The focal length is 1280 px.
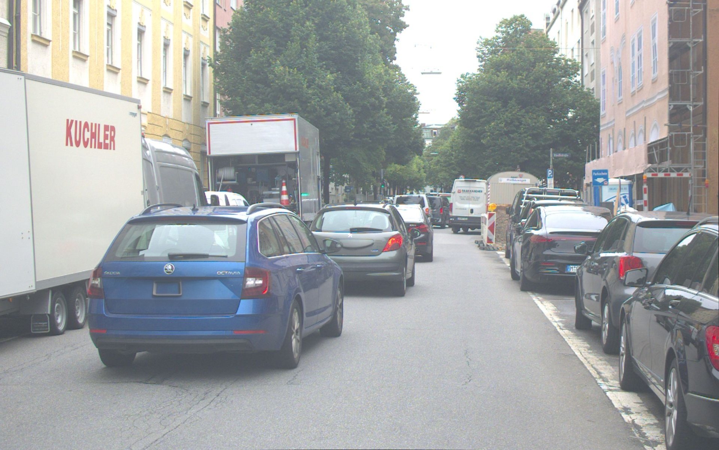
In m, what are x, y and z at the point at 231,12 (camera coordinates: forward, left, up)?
(60.97, 5.95, 9.80)

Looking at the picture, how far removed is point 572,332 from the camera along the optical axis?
1516cm

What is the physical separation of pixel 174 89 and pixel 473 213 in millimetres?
18783

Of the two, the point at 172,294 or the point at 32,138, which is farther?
the point at 32,138

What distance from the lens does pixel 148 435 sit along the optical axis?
27.7ft

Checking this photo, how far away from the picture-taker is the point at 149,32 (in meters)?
45.0

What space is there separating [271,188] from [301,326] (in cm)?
2642

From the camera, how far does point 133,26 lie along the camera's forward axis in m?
42.8

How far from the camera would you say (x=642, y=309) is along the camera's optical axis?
10.2m

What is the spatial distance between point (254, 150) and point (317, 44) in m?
17.6

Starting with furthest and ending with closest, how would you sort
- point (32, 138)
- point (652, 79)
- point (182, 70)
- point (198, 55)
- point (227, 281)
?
point (198, 55) > point (182, 70) > point (652, 79) > point (32, 138) > point (227, 281)

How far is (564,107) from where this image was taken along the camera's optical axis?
68.2 m

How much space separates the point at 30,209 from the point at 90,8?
2703cm

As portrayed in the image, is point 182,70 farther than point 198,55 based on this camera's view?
No

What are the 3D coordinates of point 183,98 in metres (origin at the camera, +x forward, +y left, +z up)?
(50.20, 6.81, 4.72)

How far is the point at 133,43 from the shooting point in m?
42.8

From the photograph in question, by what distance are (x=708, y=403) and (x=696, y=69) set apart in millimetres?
35690

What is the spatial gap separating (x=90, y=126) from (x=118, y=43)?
26662 millimetres

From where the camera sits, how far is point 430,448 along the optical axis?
26.4ft

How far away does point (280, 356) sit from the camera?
35.1 feet

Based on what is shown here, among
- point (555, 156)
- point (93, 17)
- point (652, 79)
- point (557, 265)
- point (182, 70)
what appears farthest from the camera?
point (555, 156)

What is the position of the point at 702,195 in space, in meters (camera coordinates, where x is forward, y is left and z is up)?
(40.88, -11.00, 0.80)

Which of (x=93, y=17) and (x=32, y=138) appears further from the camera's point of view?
(x=93, y=17)
